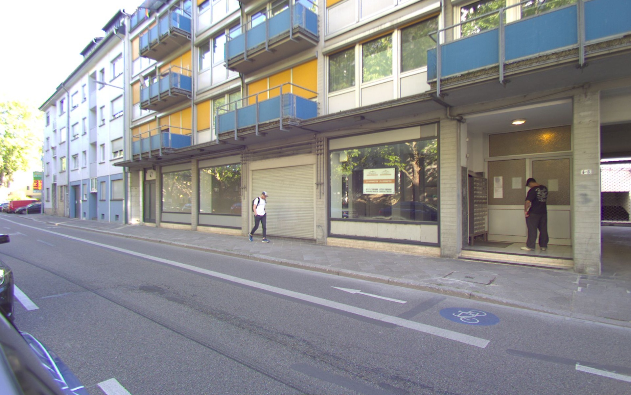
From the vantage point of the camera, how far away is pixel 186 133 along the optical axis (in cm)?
1643

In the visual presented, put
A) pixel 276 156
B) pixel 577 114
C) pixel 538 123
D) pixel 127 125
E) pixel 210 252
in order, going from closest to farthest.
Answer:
pixel 577 114
pixel 538 123
pixel 210 252
pixel 276 156
pixel 127 125

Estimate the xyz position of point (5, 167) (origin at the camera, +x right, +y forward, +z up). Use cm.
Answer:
(-7263, 7807, 673)

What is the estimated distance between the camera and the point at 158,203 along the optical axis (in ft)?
60.3

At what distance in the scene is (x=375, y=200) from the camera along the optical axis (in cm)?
2039

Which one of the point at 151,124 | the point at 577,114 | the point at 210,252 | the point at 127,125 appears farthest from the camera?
the point at 127,125

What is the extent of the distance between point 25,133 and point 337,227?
94193 millimetres

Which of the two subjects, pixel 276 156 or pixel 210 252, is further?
pixel 276 156

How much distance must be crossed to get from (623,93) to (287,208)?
909cm

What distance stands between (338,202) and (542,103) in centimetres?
592

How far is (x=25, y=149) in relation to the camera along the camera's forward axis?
245 ft

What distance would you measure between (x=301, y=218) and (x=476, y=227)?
17.6 feet

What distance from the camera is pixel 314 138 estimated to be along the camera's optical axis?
10.7 m

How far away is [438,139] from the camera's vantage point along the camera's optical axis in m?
8.42

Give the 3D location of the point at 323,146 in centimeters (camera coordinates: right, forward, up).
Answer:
(40, 1042, 153)

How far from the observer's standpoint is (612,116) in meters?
6.35

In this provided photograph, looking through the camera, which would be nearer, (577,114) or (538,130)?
(577,114)

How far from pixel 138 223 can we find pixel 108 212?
4792mm

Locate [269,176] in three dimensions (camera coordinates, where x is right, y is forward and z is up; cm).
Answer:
(-153, 1231, 73)

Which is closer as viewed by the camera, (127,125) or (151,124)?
(151,124)

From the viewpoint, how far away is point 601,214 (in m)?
6.02

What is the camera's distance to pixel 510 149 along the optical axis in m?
9.21

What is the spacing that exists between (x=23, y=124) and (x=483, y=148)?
101616 mm
